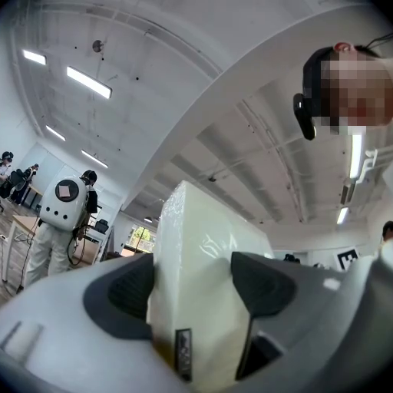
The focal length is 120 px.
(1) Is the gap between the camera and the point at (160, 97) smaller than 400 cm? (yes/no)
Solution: Yes
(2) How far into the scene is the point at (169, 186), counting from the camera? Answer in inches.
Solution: 193.9 in
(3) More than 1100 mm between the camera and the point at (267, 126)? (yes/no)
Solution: Yes
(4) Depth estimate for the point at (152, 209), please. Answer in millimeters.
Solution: 7485 mm
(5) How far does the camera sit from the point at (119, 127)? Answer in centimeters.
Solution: 282.0 cm
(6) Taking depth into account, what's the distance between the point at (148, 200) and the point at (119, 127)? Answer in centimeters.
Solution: 450.9 cm
